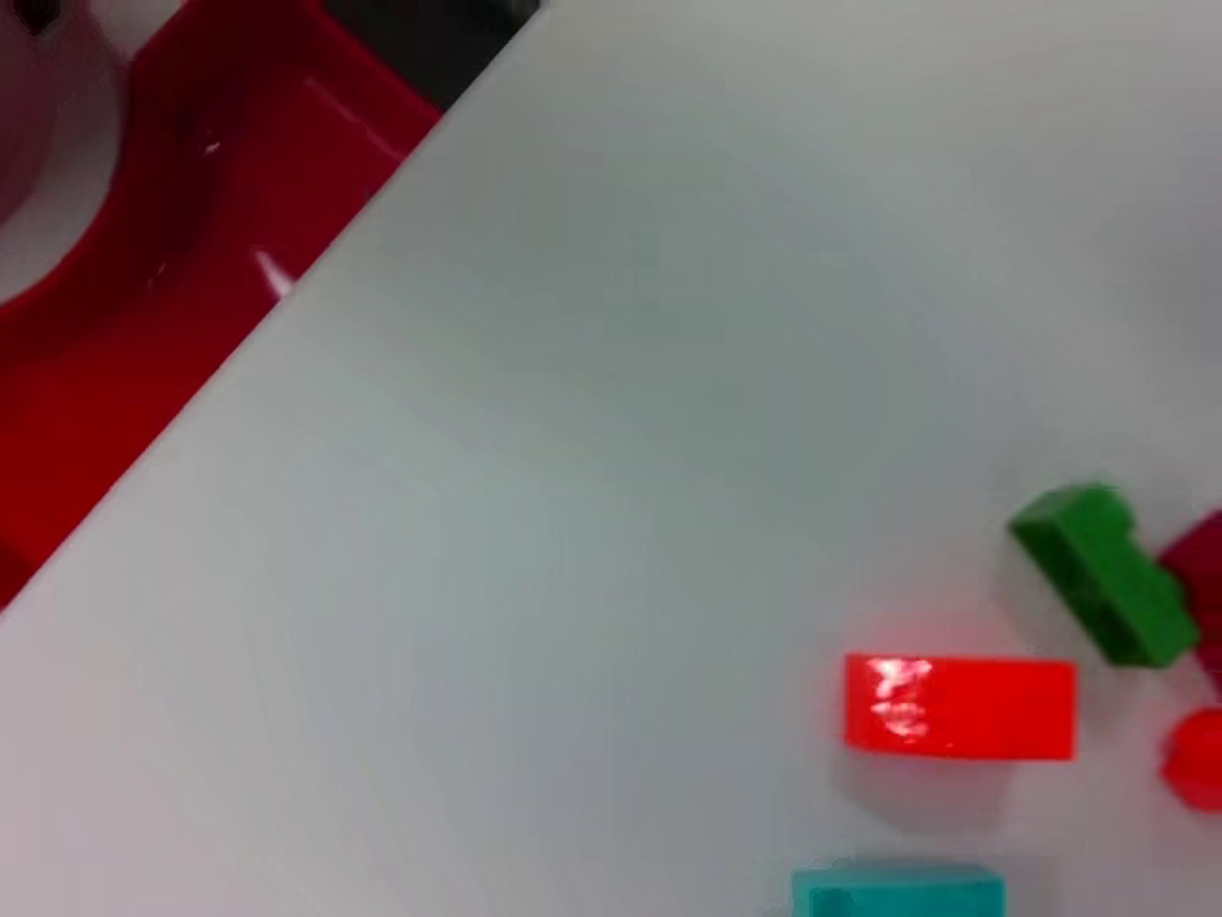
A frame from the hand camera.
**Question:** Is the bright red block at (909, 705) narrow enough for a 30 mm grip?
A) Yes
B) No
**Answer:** A

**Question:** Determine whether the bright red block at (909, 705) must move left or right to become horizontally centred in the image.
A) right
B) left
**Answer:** B

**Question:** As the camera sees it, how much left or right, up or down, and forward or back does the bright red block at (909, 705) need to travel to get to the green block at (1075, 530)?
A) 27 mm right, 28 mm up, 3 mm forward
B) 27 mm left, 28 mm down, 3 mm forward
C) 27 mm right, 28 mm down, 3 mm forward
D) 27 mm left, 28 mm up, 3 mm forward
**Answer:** A

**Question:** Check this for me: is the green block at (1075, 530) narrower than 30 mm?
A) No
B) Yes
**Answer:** B

